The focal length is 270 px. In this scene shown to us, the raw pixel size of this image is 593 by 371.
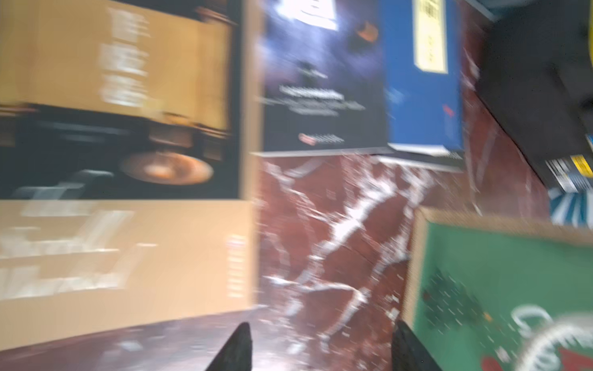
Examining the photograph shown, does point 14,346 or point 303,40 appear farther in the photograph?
point 303,40

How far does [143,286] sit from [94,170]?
6.3cm

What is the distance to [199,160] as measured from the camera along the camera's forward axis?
0.167m

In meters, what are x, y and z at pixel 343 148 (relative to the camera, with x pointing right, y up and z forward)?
(0.040, 0.029, 0.224)

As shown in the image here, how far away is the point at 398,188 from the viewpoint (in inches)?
11.45

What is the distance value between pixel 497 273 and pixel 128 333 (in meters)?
0.289

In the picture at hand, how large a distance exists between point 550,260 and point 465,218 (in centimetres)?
7.8

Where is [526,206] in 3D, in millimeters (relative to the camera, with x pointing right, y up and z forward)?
(427, -36, 460)

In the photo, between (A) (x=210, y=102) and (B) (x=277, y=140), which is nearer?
(A) (x=210, y=102)

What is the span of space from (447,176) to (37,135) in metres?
0.380

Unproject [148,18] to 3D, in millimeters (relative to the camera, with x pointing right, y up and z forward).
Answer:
(-83, 89, 159)

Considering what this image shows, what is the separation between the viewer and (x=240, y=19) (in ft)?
0.575

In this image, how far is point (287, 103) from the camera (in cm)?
20.8

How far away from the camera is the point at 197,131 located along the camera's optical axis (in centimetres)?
16.7

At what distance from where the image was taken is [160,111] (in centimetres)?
16.1

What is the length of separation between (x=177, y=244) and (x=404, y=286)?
0.789 ft

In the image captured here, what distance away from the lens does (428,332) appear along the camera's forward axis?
26.8 centimetres

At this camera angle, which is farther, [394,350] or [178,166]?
[178,166]

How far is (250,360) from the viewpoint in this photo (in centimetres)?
9.5

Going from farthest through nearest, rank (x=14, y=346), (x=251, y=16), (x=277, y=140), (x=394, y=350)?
1. (x=277, y=140)
2. (x=251, y=16)
3. (x=14, y=346)
4. (x=394, y=350)

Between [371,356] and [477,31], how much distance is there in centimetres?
45.7

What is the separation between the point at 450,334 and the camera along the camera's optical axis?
0.814ft

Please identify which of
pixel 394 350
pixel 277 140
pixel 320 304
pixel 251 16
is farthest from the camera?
pixel 320 304
